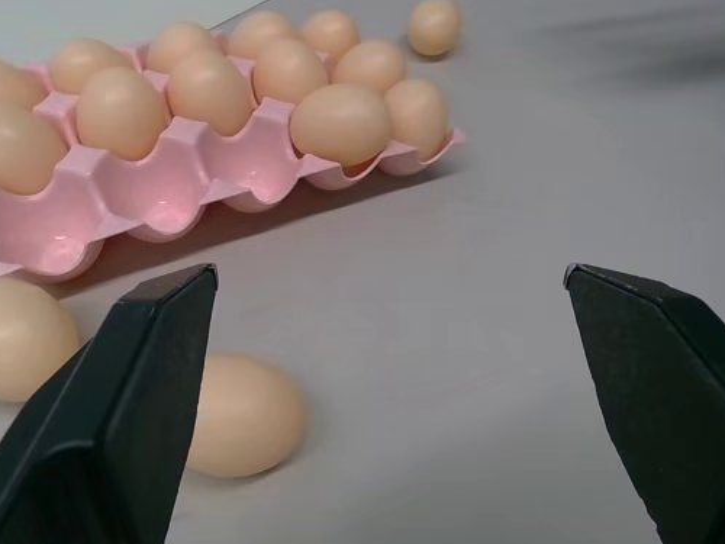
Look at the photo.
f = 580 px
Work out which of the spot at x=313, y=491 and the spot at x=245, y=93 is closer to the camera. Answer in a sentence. Checking the spot at x=313, y=491 against the spot at x=245, y=93, the one with less depth is the spot at x=313, y=491.
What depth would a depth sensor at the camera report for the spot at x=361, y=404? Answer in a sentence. The image puts the spot at x=361, y=404 at a depth of 8.5 in.
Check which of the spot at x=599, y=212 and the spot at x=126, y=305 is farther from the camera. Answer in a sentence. Between the spot at x=599, y=212 and the spot at x=126, y=305, the one lying at greater depth is the spot at x=599, y=212.
